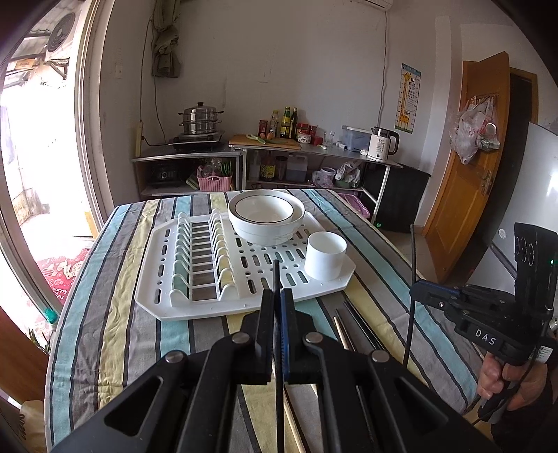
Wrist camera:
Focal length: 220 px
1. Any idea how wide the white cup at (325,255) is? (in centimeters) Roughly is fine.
approx. 7 cm
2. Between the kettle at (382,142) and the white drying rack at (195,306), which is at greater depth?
the kettle
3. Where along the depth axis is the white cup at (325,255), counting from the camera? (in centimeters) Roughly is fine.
approx. 33 cm
